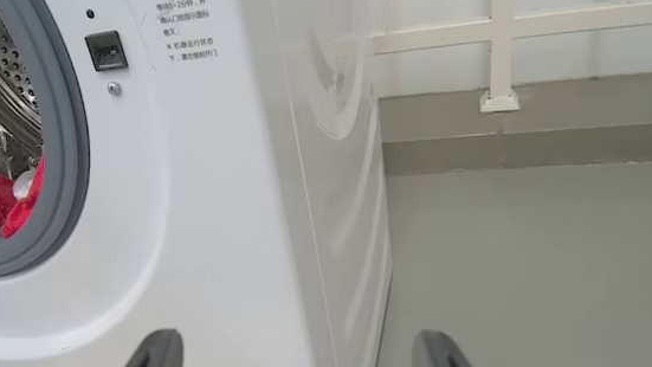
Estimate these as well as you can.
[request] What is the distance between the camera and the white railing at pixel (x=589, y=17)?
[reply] The camera is 104.3 cm from the white railing at pixel (x=589, y=17).
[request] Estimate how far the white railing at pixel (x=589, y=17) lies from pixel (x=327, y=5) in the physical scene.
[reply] roughly 72.5 cm
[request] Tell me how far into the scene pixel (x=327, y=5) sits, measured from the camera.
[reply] Roughly 48.1 cm.
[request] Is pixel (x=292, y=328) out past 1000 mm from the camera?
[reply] no
